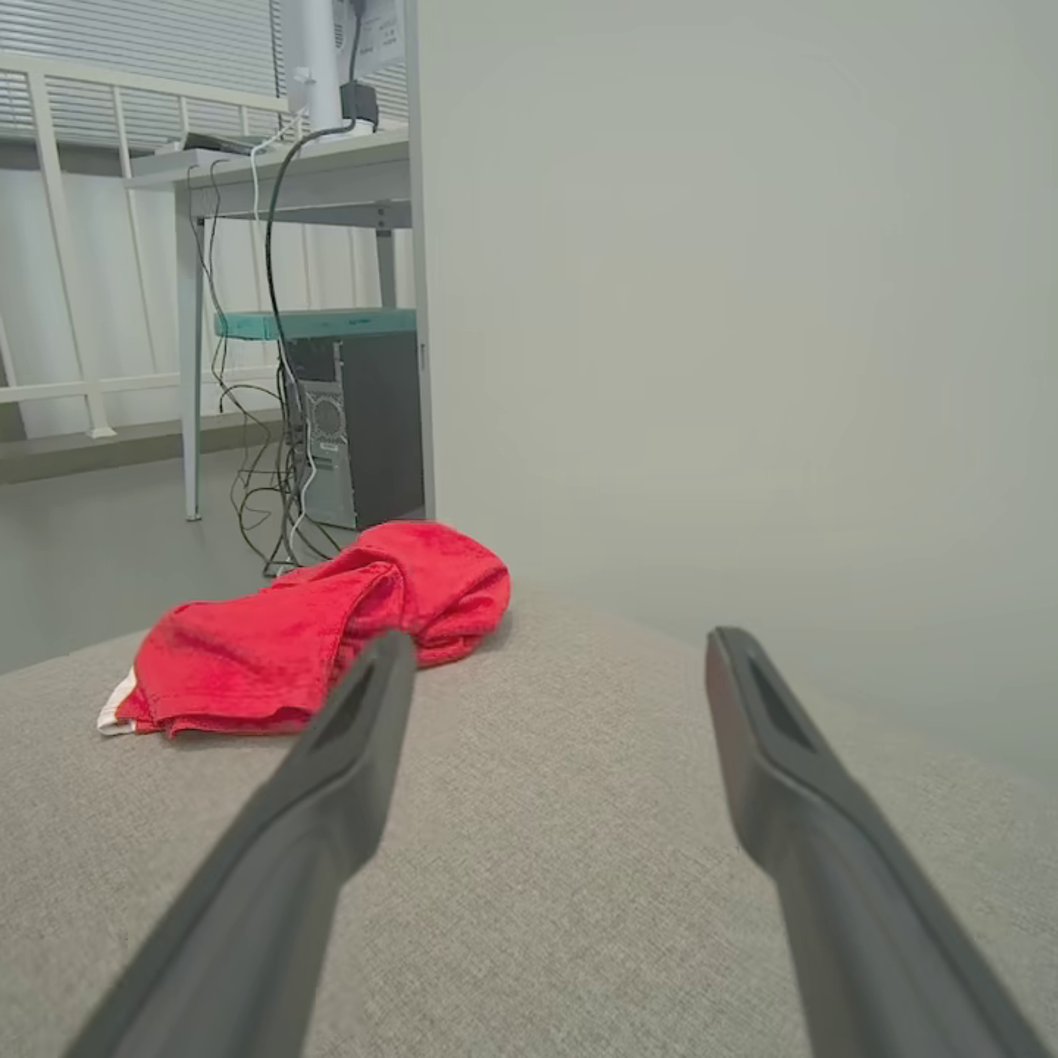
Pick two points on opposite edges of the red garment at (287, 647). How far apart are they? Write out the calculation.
True size: about 23.8 cm
Endpoints: (117, 718), (499, 561)
Apparent size = sqrt((499 - 117)^2 + (718 - 561)^2) = 413 px
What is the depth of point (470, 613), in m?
0.450
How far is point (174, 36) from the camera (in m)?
2.069
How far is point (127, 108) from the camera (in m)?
2.047
